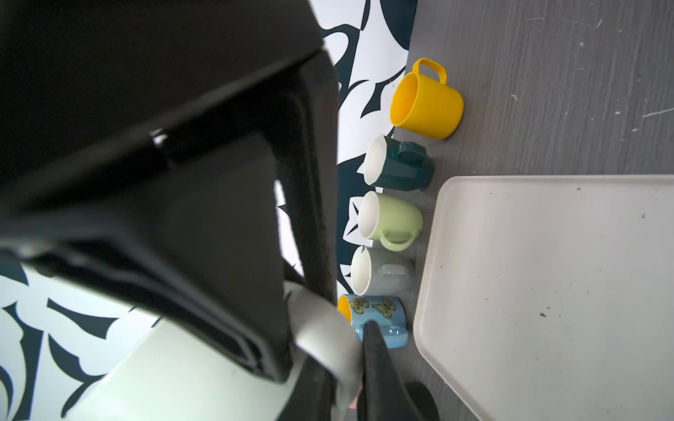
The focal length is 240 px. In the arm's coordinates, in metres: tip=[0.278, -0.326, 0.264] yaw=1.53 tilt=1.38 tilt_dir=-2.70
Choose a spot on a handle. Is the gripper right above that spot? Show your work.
Handle: at (328, 339)
Spot straight below the gripper: (658, 349)
Offset right in the picture ~ 0.020 m, after correcting for the viewing angle (in raw pixels, the point is left of the landing spot)
Offset up in the picture ~ -0.003 m
Picture right, in the arm's axes = (cos(yaw), sin(yaw)) = (cos(1.53), sin(1.53)) = (0.041, 0.999)
Picture up, in the arm's axes = (-sin(yaw), cos(yaw)) = (-0.999, 0.041)
Move = offset right * picture right + offset up * picture up = 0.020 * (0.041, 0.999) + (-0.003) * (-0.999, 0.041) = (0.004, 0.020) m
New position = tip + move = (0.278, -0.326) + (0.004, 0.020) = (0.282, -0.306) m
Distance to move = sqrt(0.004**2 + 0.020**2) = 0.02040 m
Lined up (within 0.02 m)? 0.02040 >= 0.02, so no
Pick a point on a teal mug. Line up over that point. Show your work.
Teal mug: at (397, 171)
Spot straight below the gripper: (658, 349)
Offset right in the picture ~ -0.148 m
Offset up in the picture ~ 0.252 m
Picture right, in the arm's axes = (cos(yaw), sin(yaw)) = (cos(1.53), sin(1.53)) = (0.041, 0.999)
Picture up, in the arm's axes = (-sin(yaw), cos(yaw)) = (-0.999, 0.041)
Move = offset right * picture right + offset up * picture up = -0.148 * (0.041, 0.999) + 0.252 * (-0.999, 0.041) = (-0.258, -0.138) m
New position = tip + move = (0.278, -0.326) + (-0.258, -0.138) = (0.020, -0.464) m
Distance to move = sqrt((-0.258)**2 + (-0.138)**2) = 0.293 m
Lined up before moving (within 0.02 m)? 0.293 >= 0.02, so no
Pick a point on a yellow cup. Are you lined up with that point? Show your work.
Yellow cup: at (427, 104)
Spot straight below the gripper: (658, 349)
Offset right in the picture ~ -0.060 m
Offset up in the picture ~ 0.310 m
Picture right, in the arm's axes = (cos(yaw), sin(yaw)) = (cos(1.53), sin(1.53)) = (0.041, 0.999)
Picture up, in the arm's axes = (-sin(yaw), cos(yaw)) = (-0.999, 0.041)
Move = offset right * picture right + offset up * picture up = -0.060 * (0.041, 0.999) + 0.310 * (-0.999, 0.041) = (-0.312, -0.047) m
New position = tip + move = (0.278, -0.326) + (-0.312, -0.047) = (-0.034, -0.373) m
Distance to move = sqrt((-0.312)**2 + (-0.047)**2) = 0.316 m
Lined up (within 0.02 m)? 0.316 >= 0.02, so no
